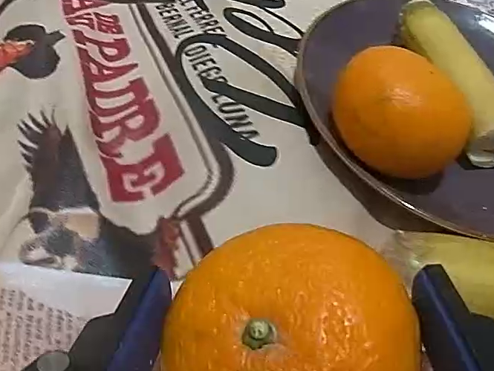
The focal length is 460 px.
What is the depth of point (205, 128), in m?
0.212
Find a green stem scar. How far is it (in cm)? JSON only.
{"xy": [261, 331], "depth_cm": 8.9}
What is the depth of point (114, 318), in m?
0.090
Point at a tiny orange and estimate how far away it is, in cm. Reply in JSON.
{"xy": [397, 110], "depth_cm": 18.0}
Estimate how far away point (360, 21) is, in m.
0.278
